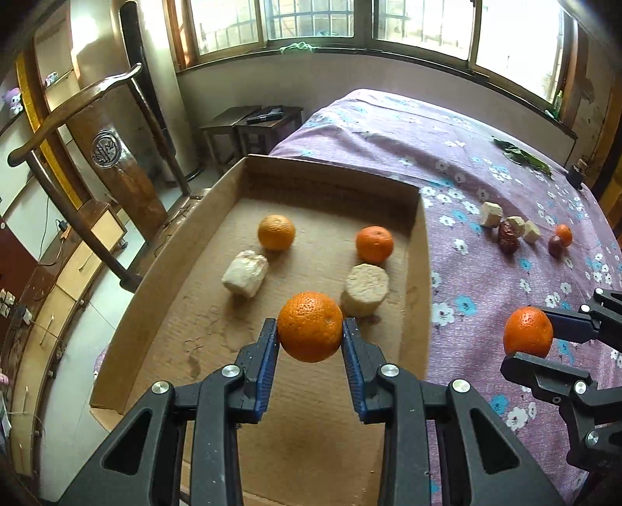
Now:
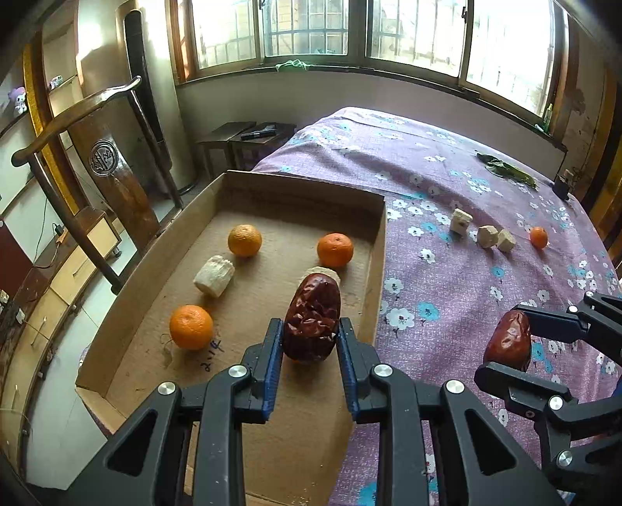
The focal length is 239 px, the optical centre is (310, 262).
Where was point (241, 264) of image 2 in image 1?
[272, 259]
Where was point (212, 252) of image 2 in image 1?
[238, 246]
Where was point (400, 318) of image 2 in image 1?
[441, 313]
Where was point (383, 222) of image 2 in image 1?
[420, 215]
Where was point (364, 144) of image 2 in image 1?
[383, 127]
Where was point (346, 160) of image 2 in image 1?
[368, 144]
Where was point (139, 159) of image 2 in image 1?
[141, 148]
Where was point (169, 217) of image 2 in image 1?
[177, 206]
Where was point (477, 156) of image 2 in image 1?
[494, 142]
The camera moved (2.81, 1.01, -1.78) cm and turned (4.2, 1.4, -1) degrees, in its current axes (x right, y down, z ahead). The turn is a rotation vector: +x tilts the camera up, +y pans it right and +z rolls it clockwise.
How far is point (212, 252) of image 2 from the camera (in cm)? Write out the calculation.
Same point in image 1: (238, 246)
Lens distortion: too large to triangulate
Estimated depth ~ 23.8 cm
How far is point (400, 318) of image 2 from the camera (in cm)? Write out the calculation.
Same point in image 1: (441, 313)
Lens distortion: too large to triangulate
Estimated depth ~ 20.2 cm
